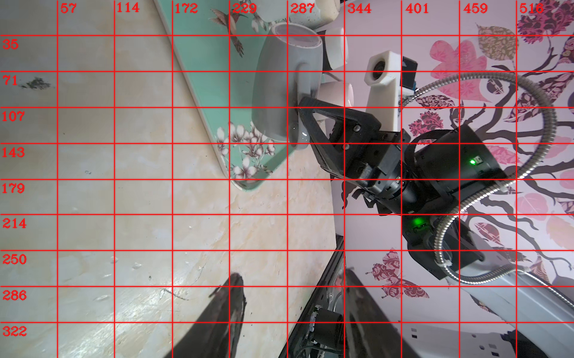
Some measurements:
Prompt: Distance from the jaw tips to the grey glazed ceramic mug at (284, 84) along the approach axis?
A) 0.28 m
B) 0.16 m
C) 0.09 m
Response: B)

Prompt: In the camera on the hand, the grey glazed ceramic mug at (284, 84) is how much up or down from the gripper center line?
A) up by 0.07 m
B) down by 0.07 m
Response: A)

